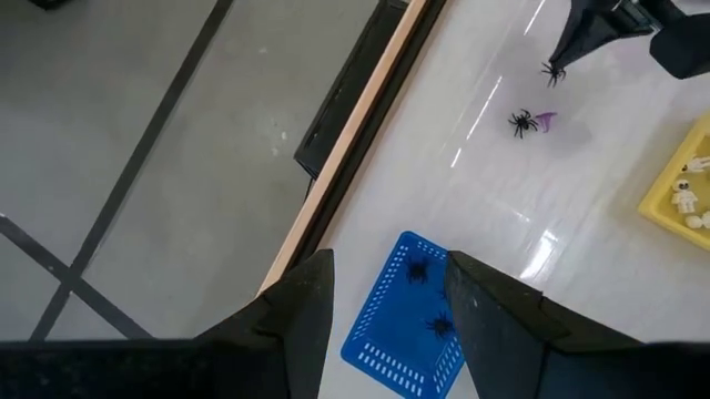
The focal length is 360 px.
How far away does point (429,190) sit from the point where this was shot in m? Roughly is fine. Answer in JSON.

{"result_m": 0.43}

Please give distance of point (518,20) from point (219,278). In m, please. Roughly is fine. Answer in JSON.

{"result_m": 1.32}

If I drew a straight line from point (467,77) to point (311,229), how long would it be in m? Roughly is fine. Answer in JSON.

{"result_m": 0.27}

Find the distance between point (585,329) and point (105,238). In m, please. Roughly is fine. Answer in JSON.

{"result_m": 1.85}

